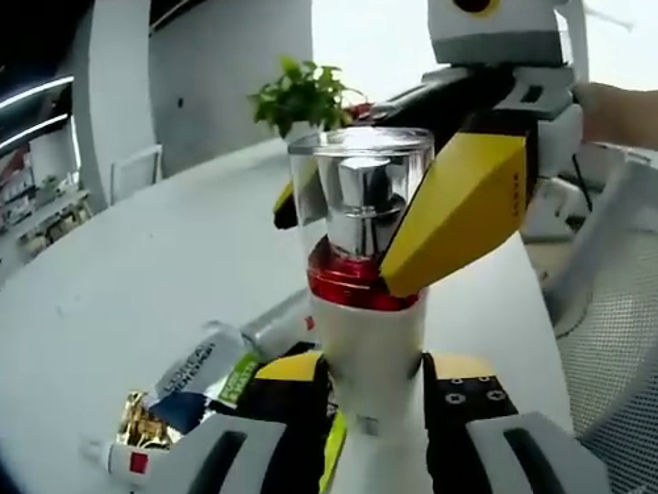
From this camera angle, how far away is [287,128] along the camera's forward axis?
81.6 cm

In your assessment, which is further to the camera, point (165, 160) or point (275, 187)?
point (165, 160)

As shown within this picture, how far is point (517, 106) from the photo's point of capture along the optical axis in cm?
6.8

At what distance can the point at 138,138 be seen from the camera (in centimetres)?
203.0

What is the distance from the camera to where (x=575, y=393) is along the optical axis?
120 mm

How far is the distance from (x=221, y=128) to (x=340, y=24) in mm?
1481

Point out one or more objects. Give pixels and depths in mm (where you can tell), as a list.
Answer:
- white table [115, 293]
- clear bottle [279, 319]
- tube [200, 365]: 201 mm

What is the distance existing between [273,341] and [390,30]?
239.1 cm

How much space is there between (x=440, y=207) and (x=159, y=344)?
0.278 m

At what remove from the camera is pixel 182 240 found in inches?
17.08

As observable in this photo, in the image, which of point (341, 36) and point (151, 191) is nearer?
point (151, 191)

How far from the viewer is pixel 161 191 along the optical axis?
0.799m

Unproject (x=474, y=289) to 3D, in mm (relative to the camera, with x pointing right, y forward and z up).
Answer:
(143, 247, -43)

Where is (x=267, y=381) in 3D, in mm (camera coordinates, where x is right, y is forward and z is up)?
(-22, 87, -46)

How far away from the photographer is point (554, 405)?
120mm

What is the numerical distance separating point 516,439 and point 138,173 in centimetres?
134.4

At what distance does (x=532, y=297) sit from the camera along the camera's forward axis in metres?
0.216

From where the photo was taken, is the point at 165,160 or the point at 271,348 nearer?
the point at 271,348
